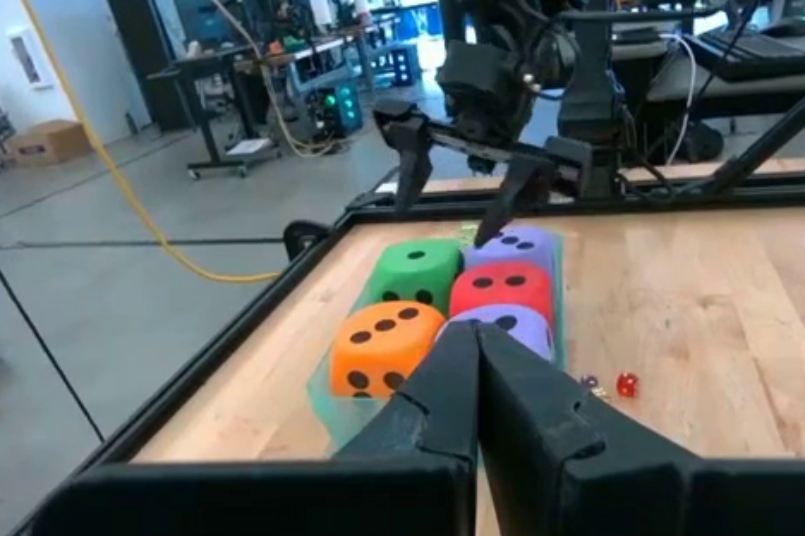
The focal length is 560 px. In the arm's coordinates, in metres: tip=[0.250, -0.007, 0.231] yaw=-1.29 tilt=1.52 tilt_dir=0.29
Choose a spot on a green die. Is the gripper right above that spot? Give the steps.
Green die: at (419, 265)
Spot straight below the gripper: below the image
Error right in the image ≈ -0.034 m
Error up in the image ≈ 0.375 m
Image right, in the arm's axes = (cos(yaw), sin(yaw)) = (cos(-1.29), sin(-1.29)) = (0.277, -0.961)
Image up, in the arm's axes = (-sin(yaw), cos(yaw)) = (0.961, 0.277)
Move = error right × image right + error up × image up = -0.034 × (0.277, -0.961) + 0.375 × (0.961, 0.277) = (0.351, 0.137) m
Goal = tip + move = (0.250, -0.007) + (0.351, 0.137) = (0.601, 0.130) m
Length of the move = √(0.351² + 0.137²) = 0.377 m
Lined up (within 0.02 m)? 0.377 ≥ 0.02, so no
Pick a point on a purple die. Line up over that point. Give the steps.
Purple die: at (517, 318)
Spot straight below the gripper: below the image
Error right in the image ≈ 0.037 m
Error up in the image ≈ 0.247 m
Image right, in the arm's axes = (cos(yaw), sin(yaw)) = (cos(-1.29), sin(-1.29)) = (0.277, -0.961)
Image up, in the arm's axes = (-sin(yaw), cos(yaw)) = (0.961, 0.277)
Move = error right × image right + error up × image up = 0.037 × (0.277, -0.961) + 0.247 × (0.961, 0.277) = (0.248, 0.033) m
Goal = tip + move = (0.250, -0.007) + (0.248, 0.033) = (0.498, 0.026) m
Length of the move = √(0.248² + 0.033²) = 0.250 m
Lined up before the move (within 0.02 m)? 0.250 ≥ 0.02, so no
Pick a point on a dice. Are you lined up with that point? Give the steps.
Dice: at (503, 282)
Spot straight below the gripper: below the image
Error right in the image ≈ 0.036 m
Error up in the image ≈ 0.316 m
Image right, in the arm's axes = (cos(yaw), sin(yaw)) = (cos(-1.29), sin(-1.29)) = (0.277, -0.961)
Image up, in the arm's axes = (-sin(yaw), cos(yaw)) = (0.961, 0.277)
Move = error right × image right + error up × image up = 0.036 × (0.277, -0.961) + 0.316 × (0.961, 0.277) = (0.314, 0.053) m
Goal = tip + move = (0.250, -0.007) + (0.314, 0.053) = (0.564, 0.046) m
Length of the move = √(0.314² + 0.053²) = 0.318 m
Lined up (within 0.02 m)? 0.318 ≥ 0.02, so no
